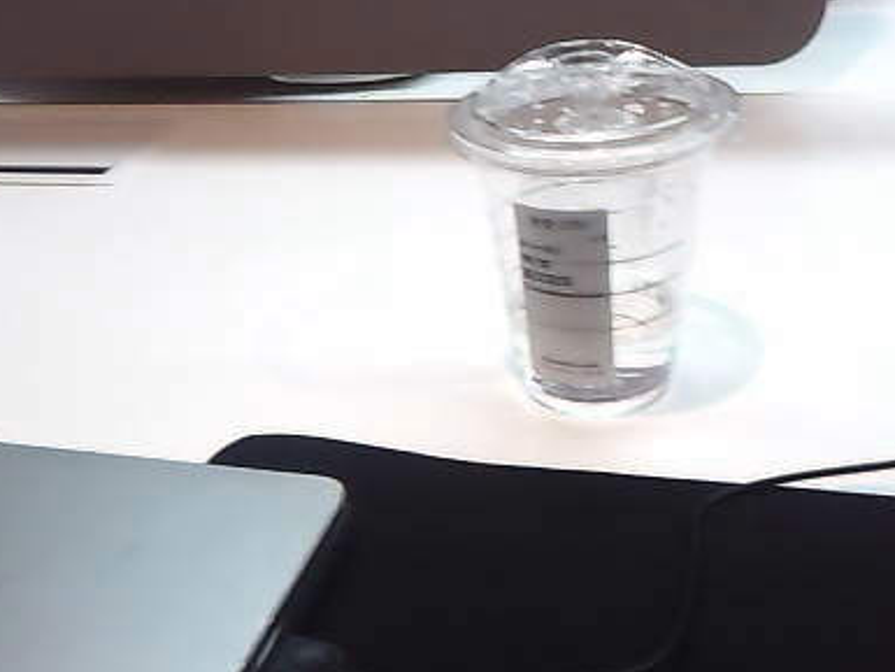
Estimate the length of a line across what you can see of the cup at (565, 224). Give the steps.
True size ≈ 12.6 cm
Edges: (525, 385), (613, 40)
Apparent size = √((613 - 525)² + (385 - 40)²) = 356 px
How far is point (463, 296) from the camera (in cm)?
47.8
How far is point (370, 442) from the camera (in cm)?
38.6
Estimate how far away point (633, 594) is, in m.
0.300
